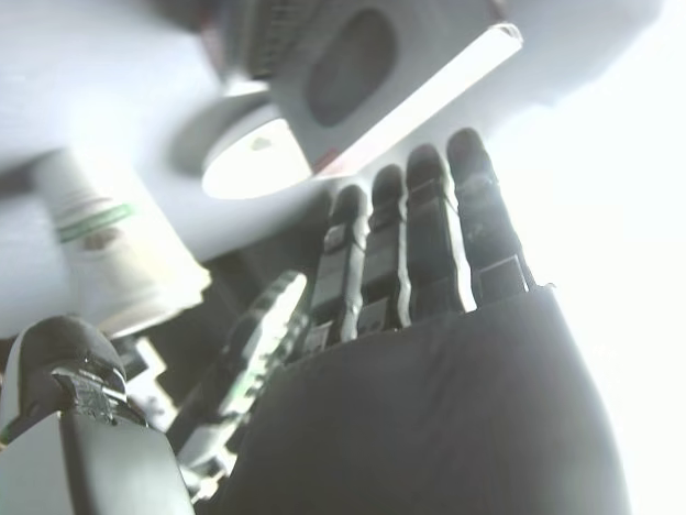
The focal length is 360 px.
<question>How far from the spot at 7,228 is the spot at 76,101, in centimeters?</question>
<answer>18.1 centimeters</answer>
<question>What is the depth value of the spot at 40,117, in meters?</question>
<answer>Estimated at 0.233 meters.</answer>
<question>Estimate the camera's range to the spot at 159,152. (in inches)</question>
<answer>Roughly 13.1 inches from the viewpoint.</answer>
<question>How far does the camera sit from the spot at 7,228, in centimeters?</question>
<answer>Around 33.4 centimeters.</answer>
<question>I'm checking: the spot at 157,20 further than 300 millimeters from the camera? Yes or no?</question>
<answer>no</answer>
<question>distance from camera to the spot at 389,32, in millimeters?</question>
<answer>Somewhere near 172 millimeters.</answer>
